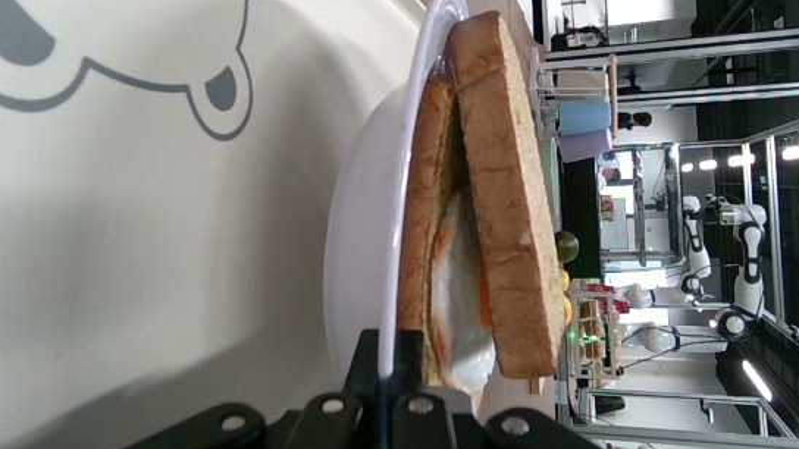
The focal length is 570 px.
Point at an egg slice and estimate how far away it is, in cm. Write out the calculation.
Location: (461, 333)
Opposite edges: (445, 212), (471, 393)
Span in pixels = sqrt((471 - 445)^2 + (393 - 212)^2) = 183 px
Actual span: about 6.3 cm
Distance = focal length * actual span / span in pixels = 570 * 6.3 / 183 = 19.6 cm
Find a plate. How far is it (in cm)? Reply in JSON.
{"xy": [367, 209], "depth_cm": 16.9}
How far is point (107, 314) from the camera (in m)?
0.137
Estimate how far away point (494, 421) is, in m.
0.114
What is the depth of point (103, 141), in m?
0.139
